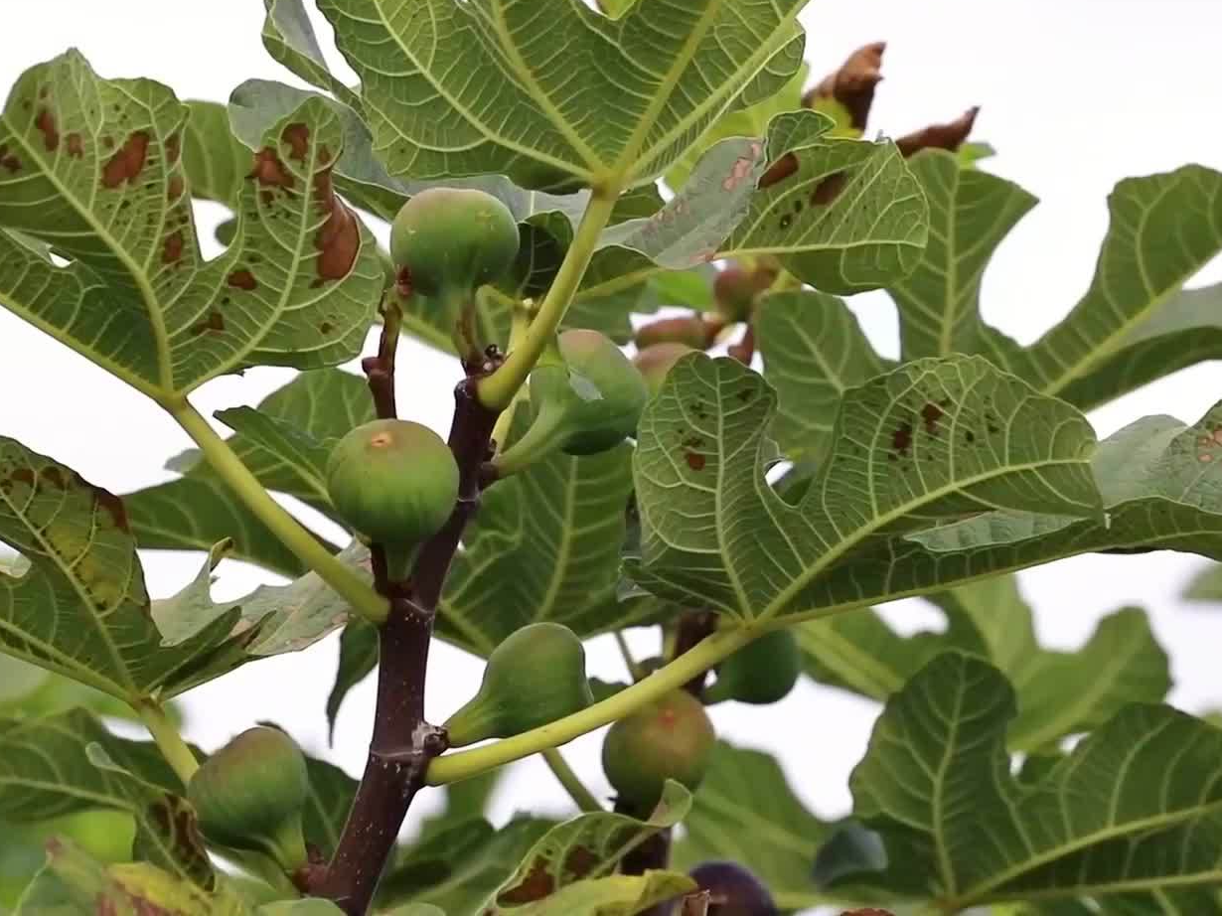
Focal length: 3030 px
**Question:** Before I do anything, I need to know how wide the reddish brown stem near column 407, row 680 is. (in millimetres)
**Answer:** 13 millimetres

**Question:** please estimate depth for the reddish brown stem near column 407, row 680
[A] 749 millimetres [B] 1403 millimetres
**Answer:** A

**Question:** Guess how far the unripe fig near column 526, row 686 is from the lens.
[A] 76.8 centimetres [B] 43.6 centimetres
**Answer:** A

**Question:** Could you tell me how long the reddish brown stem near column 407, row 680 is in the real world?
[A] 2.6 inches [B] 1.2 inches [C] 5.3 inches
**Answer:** C

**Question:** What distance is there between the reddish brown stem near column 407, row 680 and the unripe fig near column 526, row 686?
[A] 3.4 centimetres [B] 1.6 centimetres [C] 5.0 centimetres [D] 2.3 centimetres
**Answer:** A

